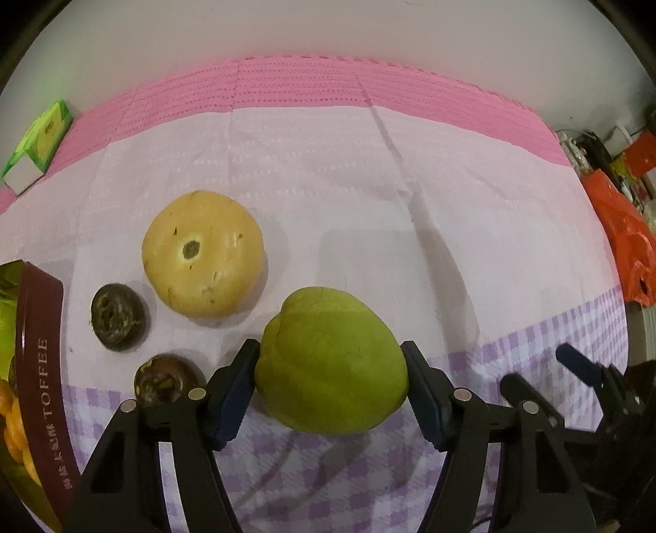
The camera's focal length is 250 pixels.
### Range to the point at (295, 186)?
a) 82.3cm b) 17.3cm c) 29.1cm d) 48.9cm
b)

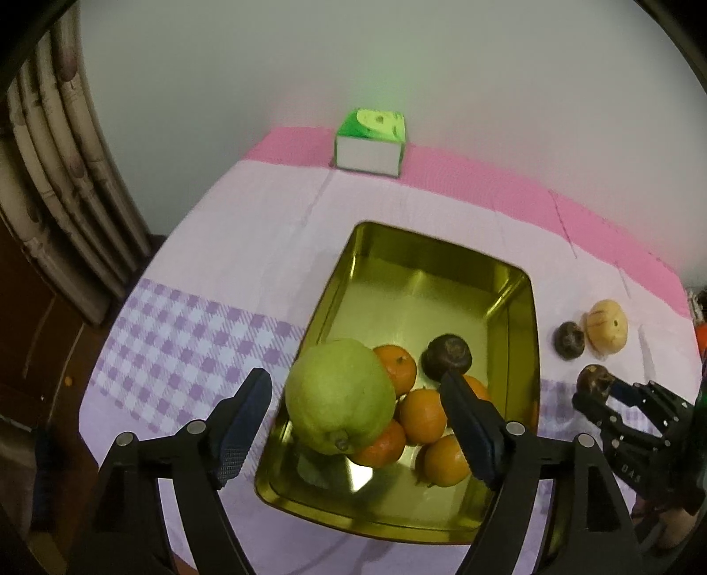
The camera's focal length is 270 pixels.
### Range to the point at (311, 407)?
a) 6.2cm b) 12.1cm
b)

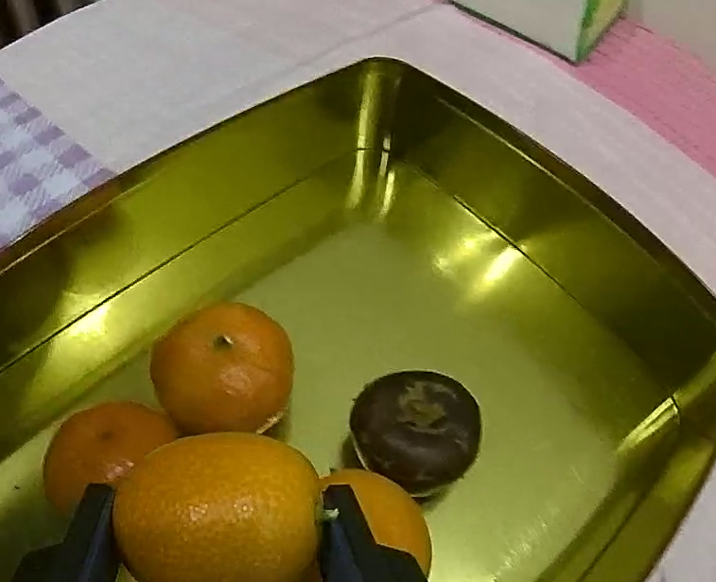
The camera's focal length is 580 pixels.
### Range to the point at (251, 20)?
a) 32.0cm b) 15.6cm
a)

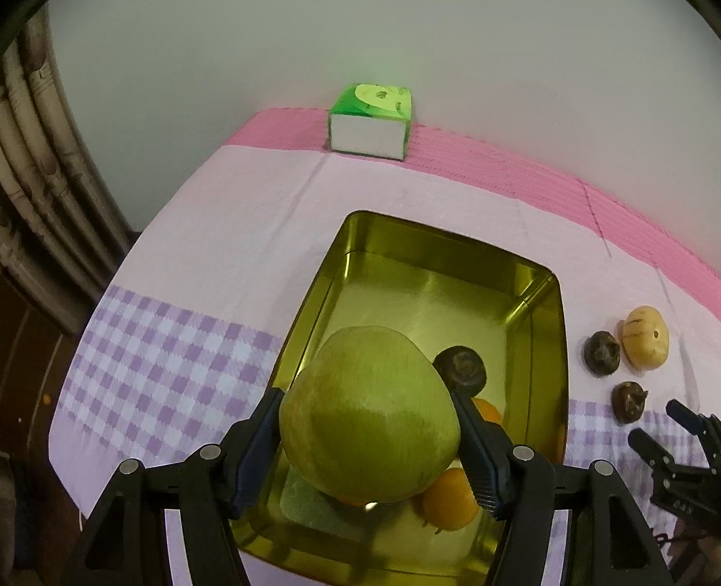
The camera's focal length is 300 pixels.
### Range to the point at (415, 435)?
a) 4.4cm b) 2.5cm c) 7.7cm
c)

